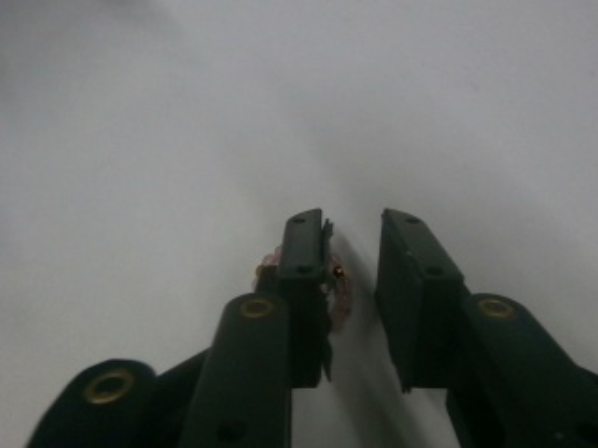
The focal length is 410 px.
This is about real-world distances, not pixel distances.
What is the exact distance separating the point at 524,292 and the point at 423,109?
0.224 ft

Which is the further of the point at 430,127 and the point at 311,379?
the point at 430,127

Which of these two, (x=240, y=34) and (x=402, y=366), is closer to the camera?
(x=402, y=366)

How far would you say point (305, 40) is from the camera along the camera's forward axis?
156 mm

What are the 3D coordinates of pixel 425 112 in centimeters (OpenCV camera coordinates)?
(4.4, -3.8, 13.8)

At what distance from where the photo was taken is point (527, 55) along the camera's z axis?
149 mm

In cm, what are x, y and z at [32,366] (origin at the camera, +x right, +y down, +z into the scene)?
(-6.8, 3.7, 10.6)

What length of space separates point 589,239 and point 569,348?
34mm

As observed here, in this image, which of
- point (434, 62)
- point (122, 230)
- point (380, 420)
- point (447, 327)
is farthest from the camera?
point (434, 62)

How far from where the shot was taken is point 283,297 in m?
0.071

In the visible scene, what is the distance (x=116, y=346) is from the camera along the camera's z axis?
10.7 cm

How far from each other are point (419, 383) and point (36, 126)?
145 mm

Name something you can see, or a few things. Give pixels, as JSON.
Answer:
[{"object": "ring", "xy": [339, 297]}]

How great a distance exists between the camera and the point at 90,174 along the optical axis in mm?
131

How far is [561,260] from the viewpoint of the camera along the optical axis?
11.3cm

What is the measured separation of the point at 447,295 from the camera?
7.0cm

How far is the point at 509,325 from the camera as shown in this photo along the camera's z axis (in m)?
0.063

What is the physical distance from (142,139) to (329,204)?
0.067 m
